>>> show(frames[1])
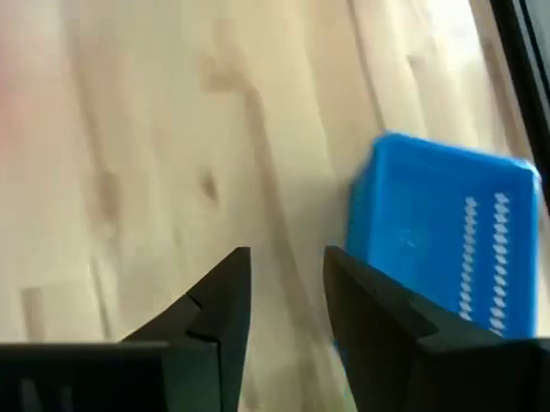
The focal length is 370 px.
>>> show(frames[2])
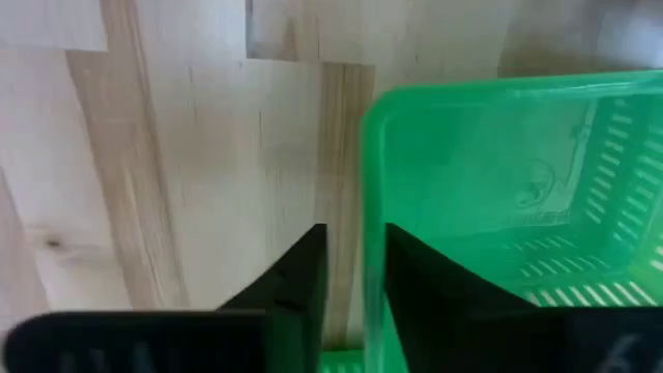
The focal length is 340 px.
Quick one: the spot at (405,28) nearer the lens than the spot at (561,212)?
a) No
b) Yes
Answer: b
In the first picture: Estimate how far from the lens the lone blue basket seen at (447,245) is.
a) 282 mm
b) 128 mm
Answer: a
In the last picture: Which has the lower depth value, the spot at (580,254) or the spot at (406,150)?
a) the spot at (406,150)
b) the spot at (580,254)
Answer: a
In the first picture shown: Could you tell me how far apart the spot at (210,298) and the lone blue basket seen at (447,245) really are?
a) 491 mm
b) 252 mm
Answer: b
